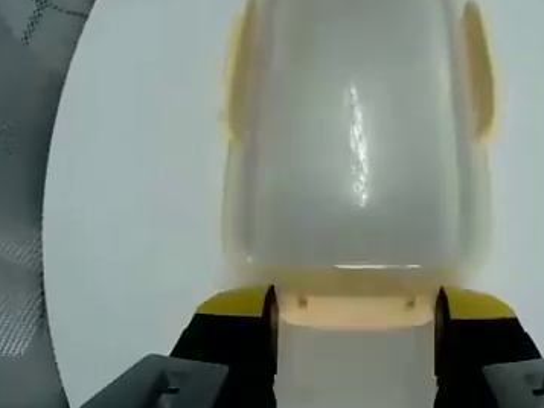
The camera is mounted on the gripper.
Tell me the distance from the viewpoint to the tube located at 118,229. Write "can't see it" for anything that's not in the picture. can't see it
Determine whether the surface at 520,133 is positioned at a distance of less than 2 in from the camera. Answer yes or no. no
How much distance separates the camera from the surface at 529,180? 4.3 in
